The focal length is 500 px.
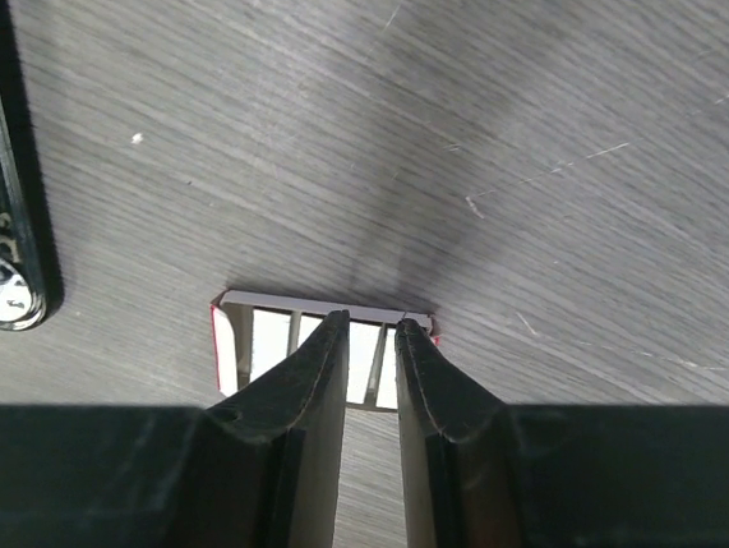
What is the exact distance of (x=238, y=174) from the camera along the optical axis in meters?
0.142

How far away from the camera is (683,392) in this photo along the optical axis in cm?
17.6

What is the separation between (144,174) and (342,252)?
0.201 ft

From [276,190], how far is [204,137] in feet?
0.078

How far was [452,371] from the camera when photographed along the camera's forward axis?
0.098 m

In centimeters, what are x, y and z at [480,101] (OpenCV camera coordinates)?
(3.0, -4.4, 12.6)

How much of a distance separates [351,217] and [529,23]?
0.068 meters

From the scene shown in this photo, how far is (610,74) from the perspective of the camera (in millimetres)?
119

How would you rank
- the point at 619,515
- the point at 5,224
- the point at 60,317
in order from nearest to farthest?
1. the point at 619,515
2. the point at 5,224
3. the point at 60,317

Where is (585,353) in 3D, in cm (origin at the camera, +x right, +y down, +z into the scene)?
(7.6, 2.7, 16.9)

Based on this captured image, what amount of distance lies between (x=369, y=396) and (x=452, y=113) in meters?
0.099

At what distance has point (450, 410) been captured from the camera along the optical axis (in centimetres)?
7.7

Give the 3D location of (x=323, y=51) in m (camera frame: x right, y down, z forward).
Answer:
(-0.010, -0.055, 0.122)

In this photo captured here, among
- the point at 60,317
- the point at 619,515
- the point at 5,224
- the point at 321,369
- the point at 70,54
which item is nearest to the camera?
the point at 619,515

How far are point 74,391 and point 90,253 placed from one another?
6.9 centimetres

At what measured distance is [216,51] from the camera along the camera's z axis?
4.88 inches

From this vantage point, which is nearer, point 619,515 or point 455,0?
point 619,515

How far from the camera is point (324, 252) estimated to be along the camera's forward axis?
0.154 meters

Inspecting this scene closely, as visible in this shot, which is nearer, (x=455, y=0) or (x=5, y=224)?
(x=455, y=0)

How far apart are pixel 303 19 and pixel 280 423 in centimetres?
9.5

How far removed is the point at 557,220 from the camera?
142mm

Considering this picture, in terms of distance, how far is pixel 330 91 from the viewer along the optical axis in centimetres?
12.7
